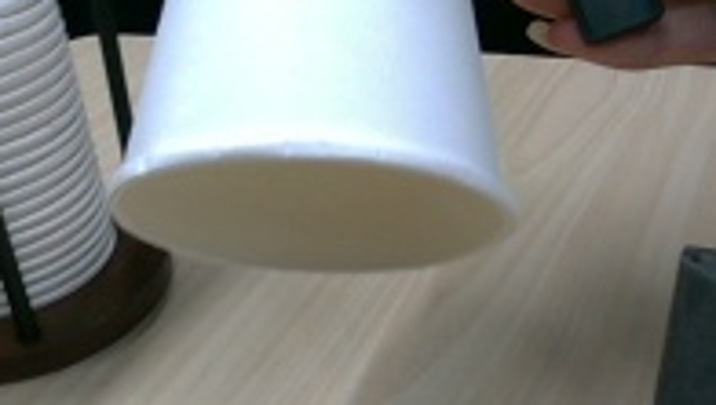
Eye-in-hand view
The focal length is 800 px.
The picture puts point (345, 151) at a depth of 4.8 in.
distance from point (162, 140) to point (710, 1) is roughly 5.7 in
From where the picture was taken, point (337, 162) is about 4.9 in away.
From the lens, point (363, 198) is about 5.4 in away.
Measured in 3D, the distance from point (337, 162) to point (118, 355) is 6.0 in.
